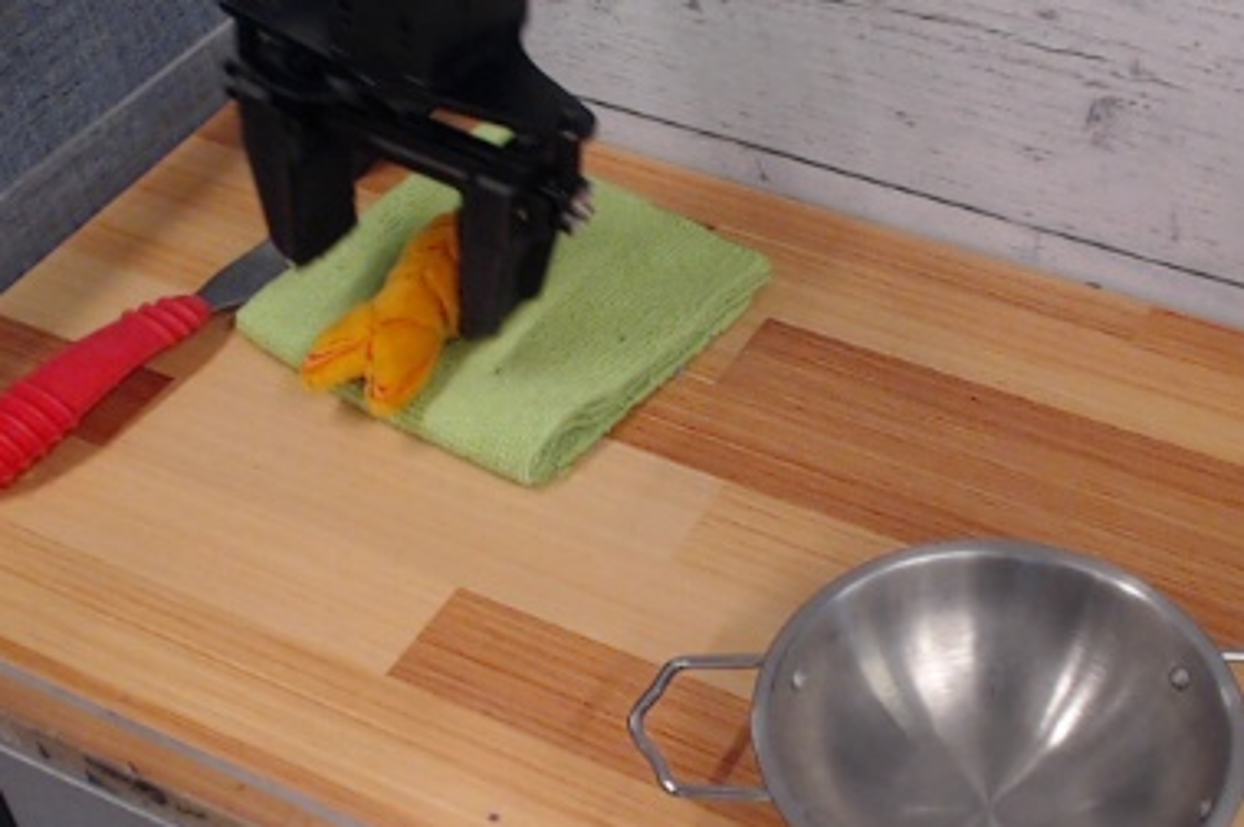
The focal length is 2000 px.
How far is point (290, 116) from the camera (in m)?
0.485
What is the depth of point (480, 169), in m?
0.464
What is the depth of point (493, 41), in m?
0.478
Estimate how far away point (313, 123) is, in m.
0.491
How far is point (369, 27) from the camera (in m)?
0.456
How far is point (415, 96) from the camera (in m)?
0.462
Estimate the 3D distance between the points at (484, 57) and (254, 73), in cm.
5.8
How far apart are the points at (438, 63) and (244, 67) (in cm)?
6.2
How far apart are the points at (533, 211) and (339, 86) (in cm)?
6.1
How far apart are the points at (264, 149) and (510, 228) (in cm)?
7.0
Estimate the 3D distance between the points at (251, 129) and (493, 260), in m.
0.071
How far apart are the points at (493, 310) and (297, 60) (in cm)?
7.7
